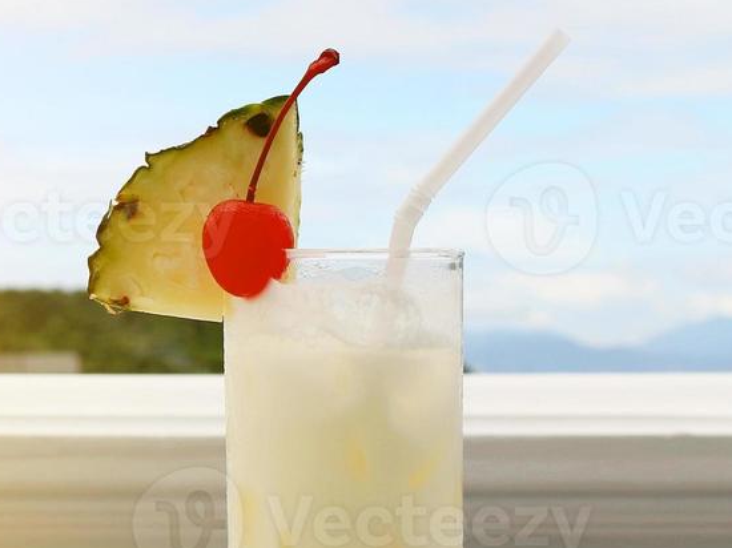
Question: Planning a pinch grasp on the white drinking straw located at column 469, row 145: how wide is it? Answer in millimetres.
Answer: 5 millimetres

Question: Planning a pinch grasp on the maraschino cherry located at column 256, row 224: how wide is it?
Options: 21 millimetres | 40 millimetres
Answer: 21 millimetres

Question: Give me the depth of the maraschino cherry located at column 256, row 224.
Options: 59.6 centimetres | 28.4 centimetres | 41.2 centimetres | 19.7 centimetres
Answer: 59.6 centimetres

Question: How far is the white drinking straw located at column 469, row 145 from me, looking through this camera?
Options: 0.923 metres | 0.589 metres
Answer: 0.589 metres

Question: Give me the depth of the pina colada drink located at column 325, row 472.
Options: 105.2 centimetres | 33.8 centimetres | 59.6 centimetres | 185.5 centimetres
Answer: 59.6 centimetres

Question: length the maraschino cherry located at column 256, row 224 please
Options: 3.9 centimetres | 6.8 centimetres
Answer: 6.8 centimetres

